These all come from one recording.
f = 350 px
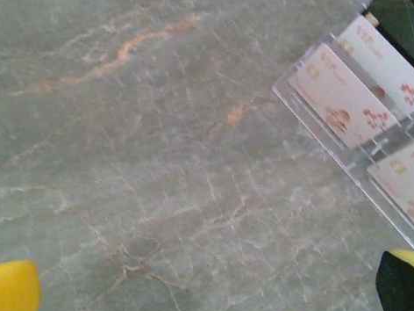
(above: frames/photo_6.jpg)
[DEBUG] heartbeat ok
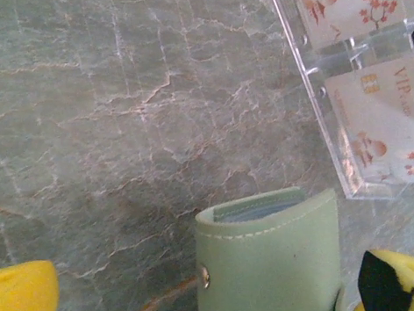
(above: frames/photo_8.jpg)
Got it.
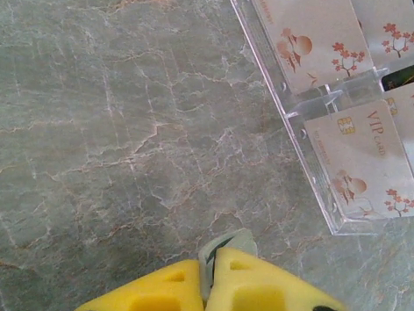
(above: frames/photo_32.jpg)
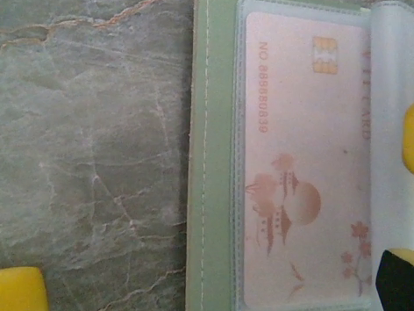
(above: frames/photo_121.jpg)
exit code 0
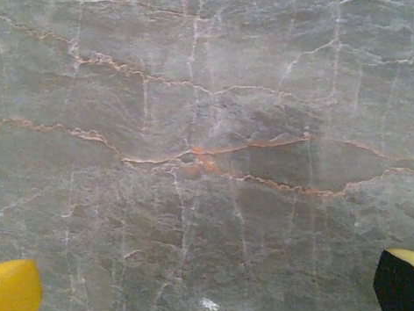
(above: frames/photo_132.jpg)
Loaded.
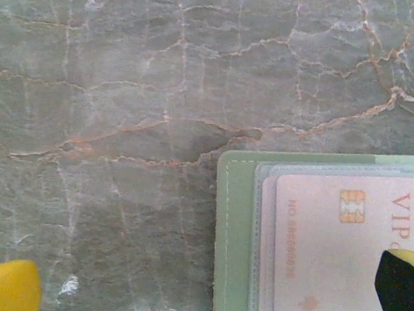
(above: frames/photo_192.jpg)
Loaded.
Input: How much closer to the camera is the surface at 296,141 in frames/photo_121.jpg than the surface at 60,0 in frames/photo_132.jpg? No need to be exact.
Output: 20 mm
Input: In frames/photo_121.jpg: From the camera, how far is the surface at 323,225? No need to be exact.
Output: 105 mm
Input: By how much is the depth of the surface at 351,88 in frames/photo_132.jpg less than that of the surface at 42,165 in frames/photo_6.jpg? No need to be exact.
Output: 158 mm
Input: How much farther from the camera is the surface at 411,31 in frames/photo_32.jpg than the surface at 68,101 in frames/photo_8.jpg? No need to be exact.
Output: 70 mm
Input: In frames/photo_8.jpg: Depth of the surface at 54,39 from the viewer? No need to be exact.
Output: 128 mm
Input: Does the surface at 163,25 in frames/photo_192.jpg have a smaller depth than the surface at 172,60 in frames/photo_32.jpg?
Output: yes
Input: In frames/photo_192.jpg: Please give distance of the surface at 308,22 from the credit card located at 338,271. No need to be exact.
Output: 94 mm
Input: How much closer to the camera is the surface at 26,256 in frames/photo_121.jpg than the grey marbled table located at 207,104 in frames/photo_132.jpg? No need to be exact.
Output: 21 mm
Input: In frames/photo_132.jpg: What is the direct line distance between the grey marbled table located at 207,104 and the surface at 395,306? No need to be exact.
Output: 77 mm
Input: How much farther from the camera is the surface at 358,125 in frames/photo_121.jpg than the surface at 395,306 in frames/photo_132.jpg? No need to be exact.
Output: 23 mm
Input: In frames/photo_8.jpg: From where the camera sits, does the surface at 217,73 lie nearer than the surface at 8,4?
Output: no
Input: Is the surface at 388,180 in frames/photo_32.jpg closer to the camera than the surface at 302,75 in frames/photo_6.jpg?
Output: yes
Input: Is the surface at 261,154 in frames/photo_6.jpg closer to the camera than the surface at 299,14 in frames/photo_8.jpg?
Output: no
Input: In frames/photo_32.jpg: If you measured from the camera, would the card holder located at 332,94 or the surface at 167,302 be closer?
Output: the surface at 167,302
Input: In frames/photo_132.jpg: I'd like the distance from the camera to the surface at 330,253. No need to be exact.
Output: 109 mm
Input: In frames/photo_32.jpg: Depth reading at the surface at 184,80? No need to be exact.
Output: 185 mm
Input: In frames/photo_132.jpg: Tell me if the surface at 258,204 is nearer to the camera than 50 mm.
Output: no
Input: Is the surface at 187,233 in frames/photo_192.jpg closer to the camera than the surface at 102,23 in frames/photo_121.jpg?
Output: no
